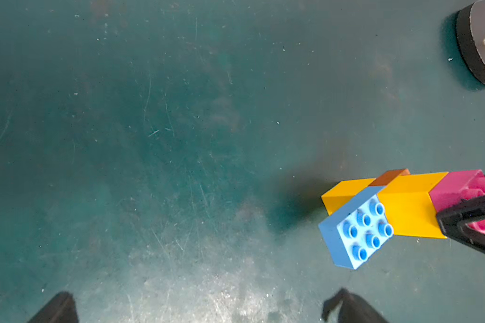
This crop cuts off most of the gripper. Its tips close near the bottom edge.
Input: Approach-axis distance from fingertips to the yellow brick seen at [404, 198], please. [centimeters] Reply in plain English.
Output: The forward offset of the yellow brick seen at [404, 198] from the gripper's fingertips along the gripper's axis is 11.5 centimeters.
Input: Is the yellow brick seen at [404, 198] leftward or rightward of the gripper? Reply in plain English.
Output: Compared with the jaws, the yellow brick seen at [404, 198] is off to the right.
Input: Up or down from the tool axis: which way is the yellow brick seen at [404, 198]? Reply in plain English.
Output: To aim directly at the yellow brick seen at [404, 198], the end effector must shift, in its own frame, down.
